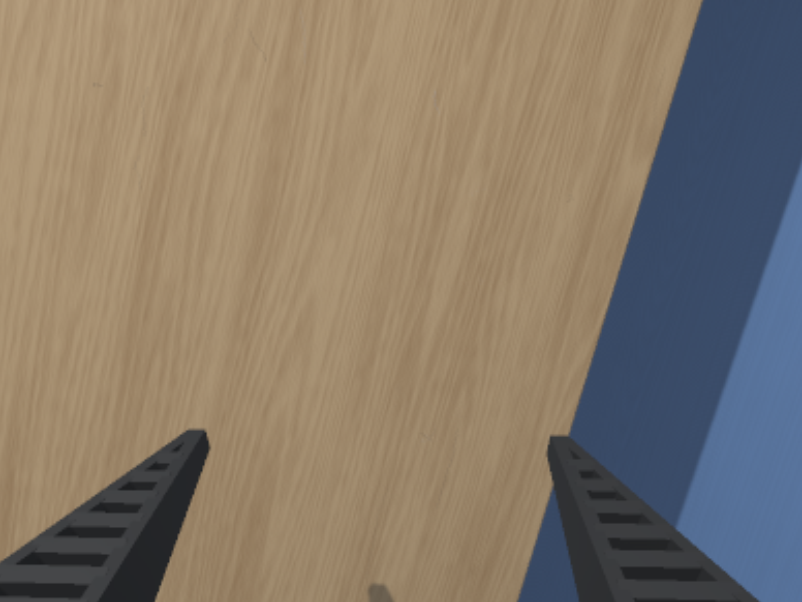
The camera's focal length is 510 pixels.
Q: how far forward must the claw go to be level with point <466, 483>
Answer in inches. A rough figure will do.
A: 2
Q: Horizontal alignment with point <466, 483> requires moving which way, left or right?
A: right
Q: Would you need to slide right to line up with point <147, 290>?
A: Nope.
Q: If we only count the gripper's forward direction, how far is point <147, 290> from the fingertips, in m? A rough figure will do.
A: 0.06
